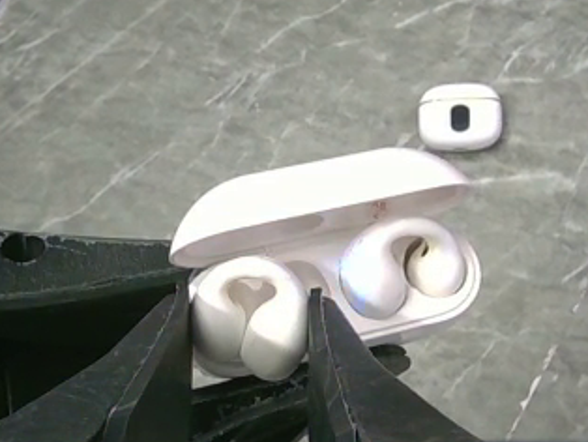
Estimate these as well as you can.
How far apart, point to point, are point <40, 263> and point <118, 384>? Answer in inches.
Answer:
2.9in
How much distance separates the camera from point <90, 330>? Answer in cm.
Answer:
17.6cm
